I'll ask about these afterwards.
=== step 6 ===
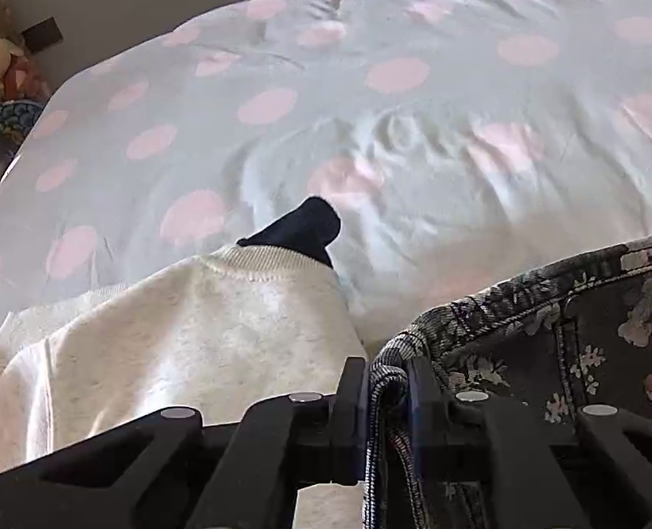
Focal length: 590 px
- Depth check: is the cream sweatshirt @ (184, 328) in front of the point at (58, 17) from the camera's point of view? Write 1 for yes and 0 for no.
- 1
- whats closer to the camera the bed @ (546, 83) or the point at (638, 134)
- The point at (638, 134).
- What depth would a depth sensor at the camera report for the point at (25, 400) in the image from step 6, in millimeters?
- 294 mm.
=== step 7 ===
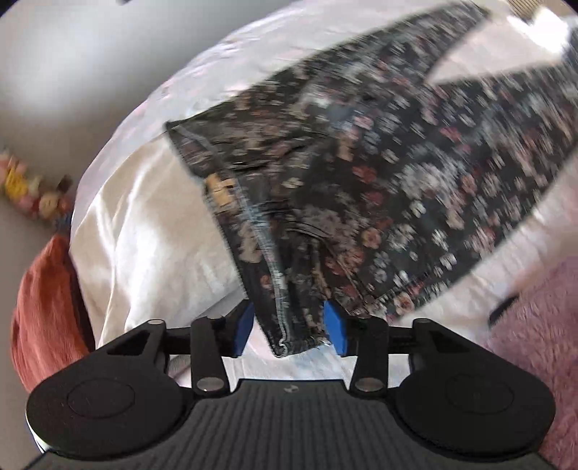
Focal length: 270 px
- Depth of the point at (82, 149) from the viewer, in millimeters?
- 1329 mm.
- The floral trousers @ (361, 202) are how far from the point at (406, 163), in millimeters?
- 77 mm.
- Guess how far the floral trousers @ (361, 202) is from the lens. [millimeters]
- 289 mm.
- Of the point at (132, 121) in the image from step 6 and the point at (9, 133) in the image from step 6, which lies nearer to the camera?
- The point at (132, 121) in the image from step 6.
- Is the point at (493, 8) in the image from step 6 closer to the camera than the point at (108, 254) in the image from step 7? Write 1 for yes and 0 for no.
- 0
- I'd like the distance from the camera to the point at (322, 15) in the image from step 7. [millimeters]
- 631 mm.
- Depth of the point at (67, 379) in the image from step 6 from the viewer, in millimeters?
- 295 mm.
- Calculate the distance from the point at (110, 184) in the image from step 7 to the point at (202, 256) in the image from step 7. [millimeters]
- 225 mm.
